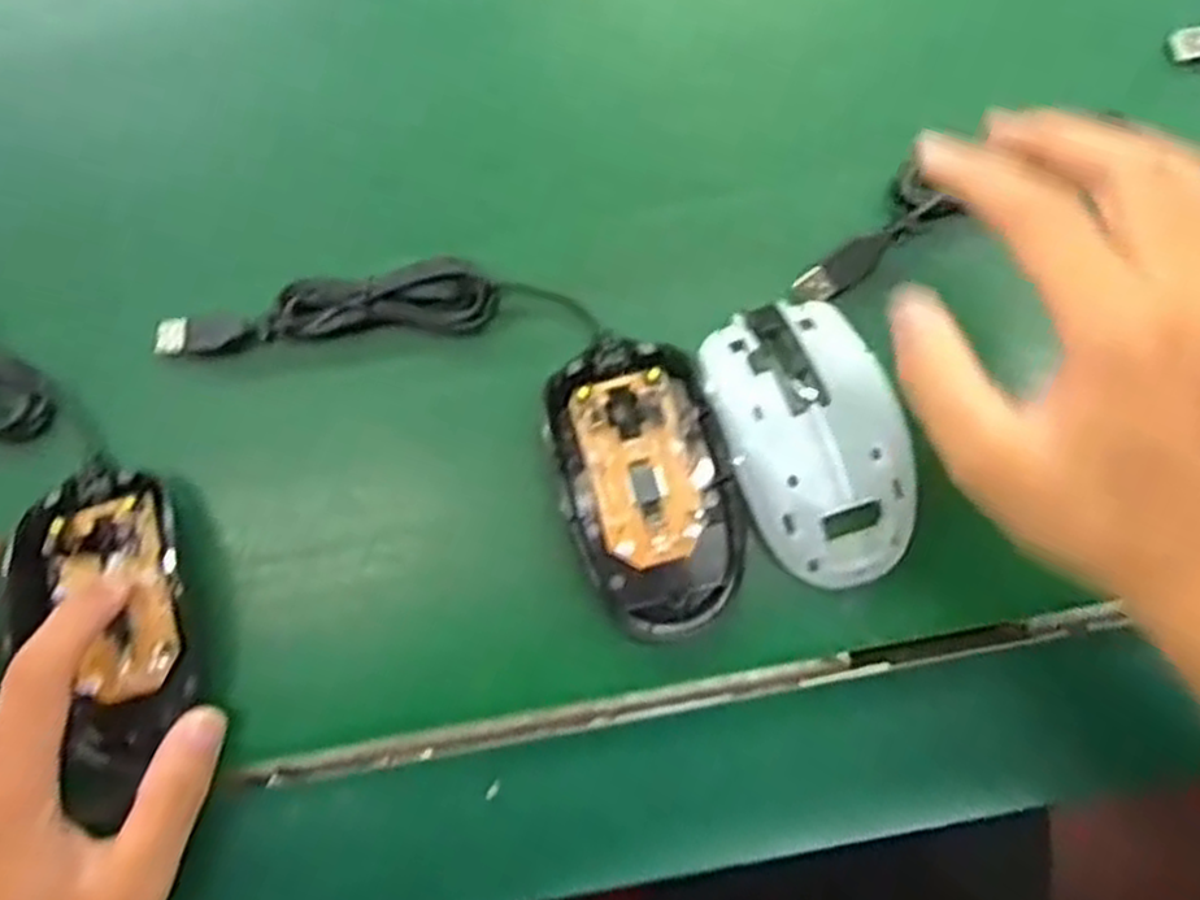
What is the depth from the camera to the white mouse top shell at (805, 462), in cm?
33.5
